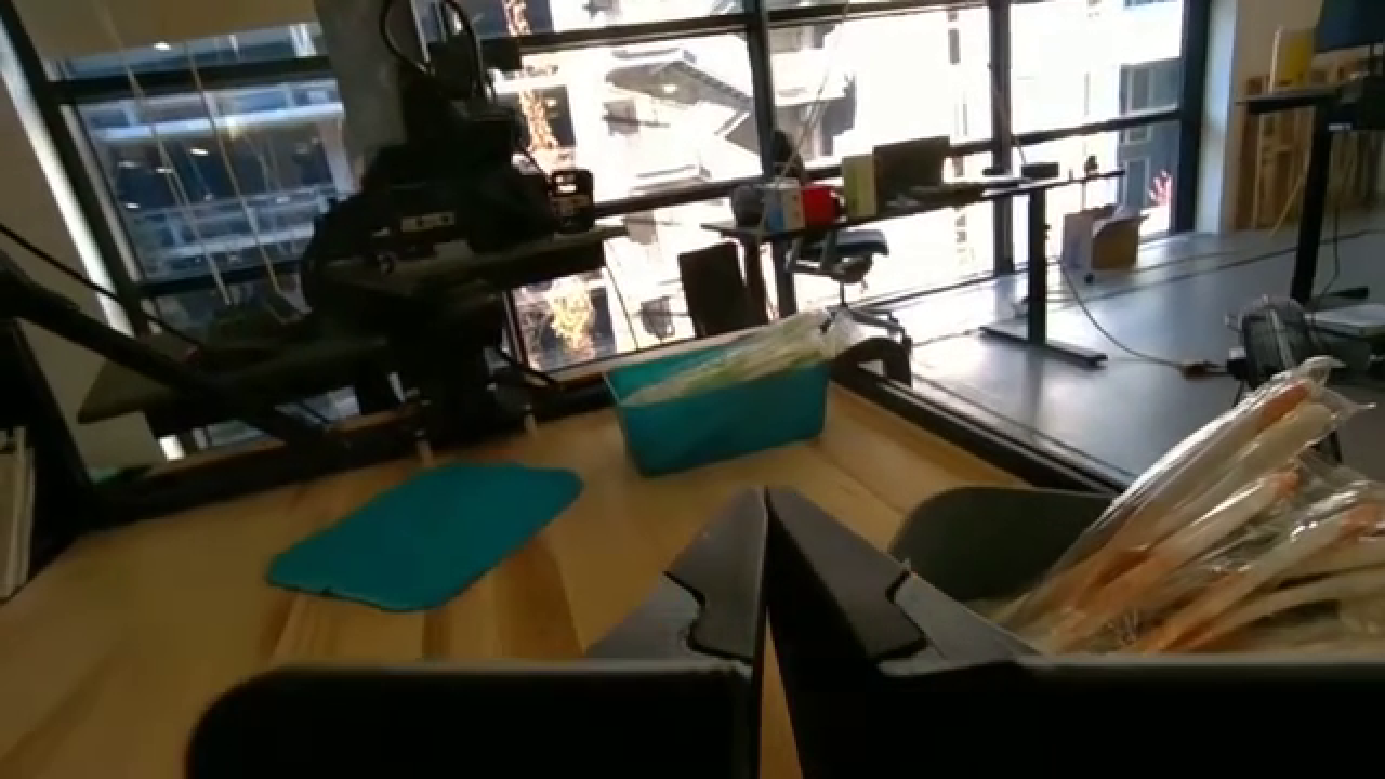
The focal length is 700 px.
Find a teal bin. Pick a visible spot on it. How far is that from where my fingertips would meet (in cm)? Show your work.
Where the fingertips would meet: pixel (775, 509), depth ≈ 10.9 cm
Teal bin: pixel (723, 423), depth ≈ 58.4 cm
Ahead = object depth − fingertip depth = 58.4 − 10.9 = 47.5 cm
Right of the fingertips ≈ 0.3 cm
Down from the fingertips ≈ 0.9 cm
Distance = √(ahead² + right² + down²) = √(47.5² + 0.3² + 0.9²) = 47.5 cm
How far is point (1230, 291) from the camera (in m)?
3.656
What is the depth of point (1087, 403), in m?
2.675
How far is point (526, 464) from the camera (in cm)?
64.6
